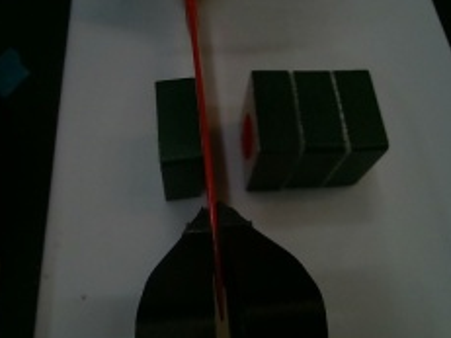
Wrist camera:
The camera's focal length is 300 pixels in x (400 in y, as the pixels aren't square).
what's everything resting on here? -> it's all on a flat, pale white surface with dark areas past its edges.
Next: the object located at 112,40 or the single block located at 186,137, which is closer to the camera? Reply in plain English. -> The single block is nearer the lens.
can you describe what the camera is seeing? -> it's a dim view looking down at a pale surface with dark green blocks on it, one on the left and a group side by side on the right with a red mark on its end. a thin red strip runs down the middle of the view, and a dark gripper-like part sticks in from the bottom. there's also a small bluish patch in the dark area at the left.
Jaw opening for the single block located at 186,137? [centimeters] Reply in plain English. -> Just about 1.9 centimetres.
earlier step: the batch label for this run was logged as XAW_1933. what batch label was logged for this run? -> XAW_1933
